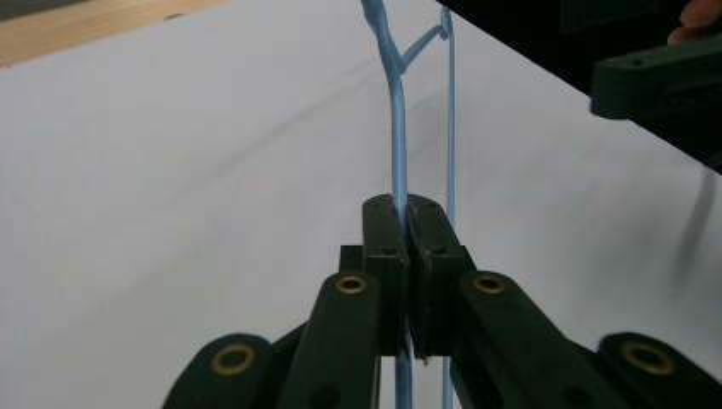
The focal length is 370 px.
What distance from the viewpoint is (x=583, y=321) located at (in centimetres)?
23.8

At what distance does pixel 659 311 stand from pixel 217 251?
296 mm

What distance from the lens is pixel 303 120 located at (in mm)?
296

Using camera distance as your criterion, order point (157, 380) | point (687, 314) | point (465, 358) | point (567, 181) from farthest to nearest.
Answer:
point (567, 181) → point (687, 314) → point (157, 380) → point (465, 358)

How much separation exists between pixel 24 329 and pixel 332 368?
216mm

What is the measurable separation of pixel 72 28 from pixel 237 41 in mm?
155

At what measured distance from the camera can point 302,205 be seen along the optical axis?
9.92 inches

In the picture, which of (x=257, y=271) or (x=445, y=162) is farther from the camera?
(x=445, y=162)

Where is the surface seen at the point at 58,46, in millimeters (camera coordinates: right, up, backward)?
(-267, 139, -324)

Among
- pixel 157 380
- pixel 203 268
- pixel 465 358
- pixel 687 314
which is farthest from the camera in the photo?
pixel 687 314

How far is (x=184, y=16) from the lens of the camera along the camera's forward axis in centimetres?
34.6

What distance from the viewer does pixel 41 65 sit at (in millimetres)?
284

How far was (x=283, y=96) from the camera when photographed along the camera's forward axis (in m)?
0.31

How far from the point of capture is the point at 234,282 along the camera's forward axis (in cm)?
21.6

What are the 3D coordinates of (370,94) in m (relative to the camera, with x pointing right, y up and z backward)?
(0.008, 0.097, -0.326)

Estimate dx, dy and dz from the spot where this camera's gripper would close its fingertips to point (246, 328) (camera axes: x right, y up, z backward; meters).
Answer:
(-0.073, -0.060, -0.089)

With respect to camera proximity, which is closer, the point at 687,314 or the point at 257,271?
the point at 257,271

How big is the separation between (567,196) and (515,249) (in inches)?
3.06

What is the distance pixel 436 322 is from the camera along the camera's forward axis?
0.262 ft

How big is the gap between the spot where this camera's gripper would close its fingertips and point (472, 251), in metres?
0.16

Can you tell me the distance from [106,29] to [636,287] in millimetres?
496

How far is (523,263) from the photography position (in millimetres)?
255

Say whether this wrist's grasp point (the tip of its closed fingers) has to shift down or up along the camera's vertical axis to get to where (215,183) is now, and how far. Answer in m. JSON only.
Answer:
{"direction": "up", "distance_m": 0.022}

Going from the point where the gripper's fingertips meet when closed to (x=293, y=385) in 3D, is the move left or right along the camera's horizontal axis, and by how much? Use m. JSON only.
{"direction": "left", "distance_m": 0.019}

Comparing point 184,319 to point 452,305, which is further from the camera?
point 184,319

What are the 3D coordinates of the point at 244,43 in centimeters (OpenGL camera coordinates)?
(-10.7, 14.8, -33.8)

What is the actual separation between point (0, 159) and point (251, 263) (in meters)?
0.18
